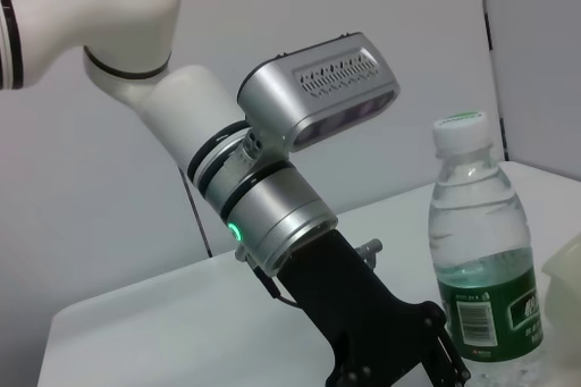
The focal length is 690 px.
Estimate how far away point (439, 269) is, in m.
0.431
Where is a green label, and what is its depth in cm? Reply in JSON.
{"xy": [496, 326], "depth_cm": 42.1}
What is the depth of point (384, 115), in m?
0.851
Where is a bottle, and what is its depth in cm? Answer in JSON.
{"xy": [480, 249], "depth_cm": 40.7}
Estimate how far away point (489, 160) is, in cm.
40.5
